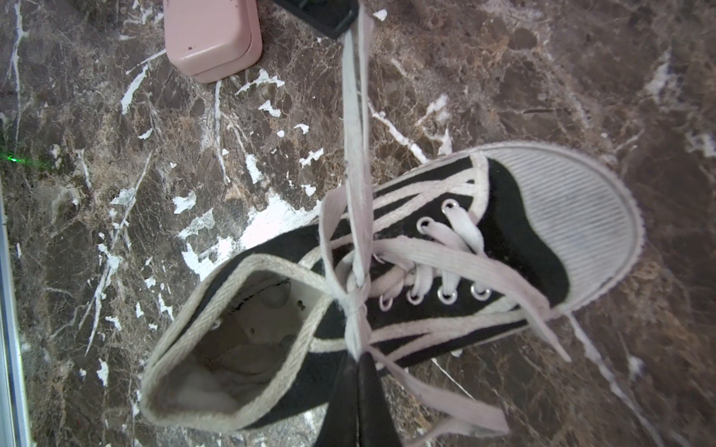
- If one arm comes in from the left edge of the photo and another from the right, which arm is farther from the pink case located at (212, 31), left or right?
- Right
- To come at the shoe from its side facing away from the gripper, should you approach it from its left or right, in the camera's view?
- Right
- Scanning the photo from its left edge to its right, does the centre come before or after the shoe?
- Before
